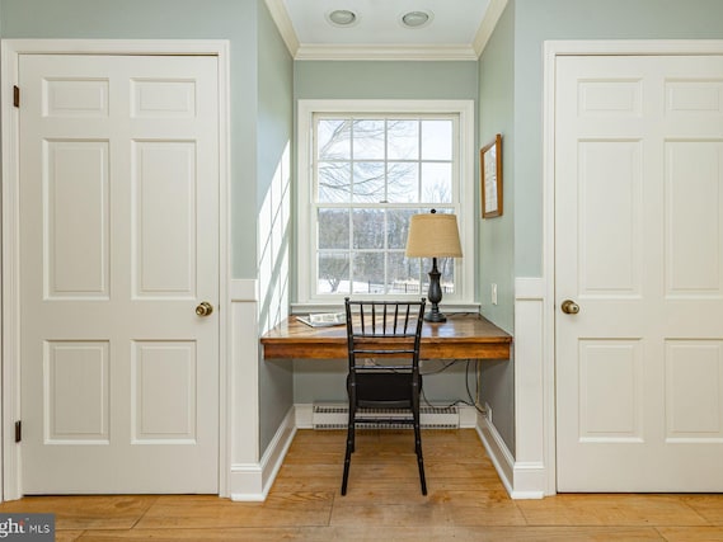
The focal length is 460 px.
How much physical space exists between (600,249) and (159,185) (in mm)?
2138

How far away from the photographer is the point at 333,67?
3.04 meters

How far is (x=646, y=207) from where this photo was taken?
2171mm

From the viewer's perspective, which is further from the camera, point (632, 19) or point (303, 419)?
point (303, 419)

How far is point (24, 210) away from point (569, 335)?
267 cm

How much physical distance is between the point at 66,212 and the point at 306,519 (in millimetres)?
1820

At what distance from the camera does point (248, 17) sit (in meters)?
2.18

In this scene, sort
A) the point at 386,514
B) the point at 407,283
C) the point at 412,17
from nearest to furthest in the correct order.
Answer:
1. the point at 386,514
2. the point at 412,17
3. the point at 407,283

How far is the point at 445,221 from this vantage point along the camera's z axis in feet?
8.73

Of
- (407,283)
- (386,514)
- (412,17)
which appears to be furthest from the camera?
(407,283)

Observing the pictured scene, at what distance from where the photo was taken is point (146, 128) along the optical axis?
2.20 metres

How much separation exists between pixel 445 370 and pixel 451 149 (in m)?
1.50

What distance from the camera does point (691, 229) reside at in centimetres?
217

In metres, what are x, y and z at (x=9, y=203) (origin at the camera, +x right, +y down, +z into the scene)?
(-1.65, -0.32, 2.21)

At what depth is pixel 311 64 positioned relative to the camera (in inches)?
119

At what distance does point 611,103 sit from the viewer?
2.17 meters

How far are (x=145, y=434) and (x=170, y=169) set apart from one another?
1.29 metres

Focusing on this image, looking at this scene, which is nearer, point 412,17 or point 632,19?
point 632,19

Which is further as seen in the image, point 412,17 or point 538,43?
point 412,17

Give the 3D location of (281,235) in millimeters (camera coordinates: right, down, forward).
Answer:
(-479, -214, 2776)

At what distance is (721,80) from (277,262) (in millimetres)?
2434

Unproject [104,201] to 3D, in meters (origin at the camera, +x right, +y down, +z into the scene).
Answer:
(-1.22, -0.33, 2.22)

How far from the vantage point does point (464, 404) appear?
3.09m
